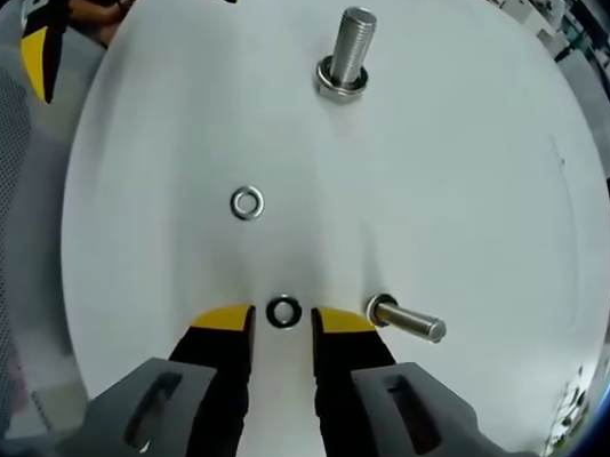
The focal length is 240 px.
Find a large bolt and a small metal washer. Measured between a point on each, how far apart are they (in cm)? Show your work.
Large bolt: at (342, 77), depth ≈ 13.6 cm
Small metal washer: at (248, 191), depth ≈ 14.0 cm
Difference in the image plane ≈ 9.4 cm
Depth difference = 14.0 − 13.6 = 0.4 cm
Straight-line distance = √(difference in the image plane² + depth difference²) = √(9.4² + 0.4²) = 9.4 cm
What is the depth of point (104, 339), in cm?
11.7
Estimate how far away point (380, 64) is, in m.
0.17
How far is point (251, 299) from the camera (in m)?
0.12
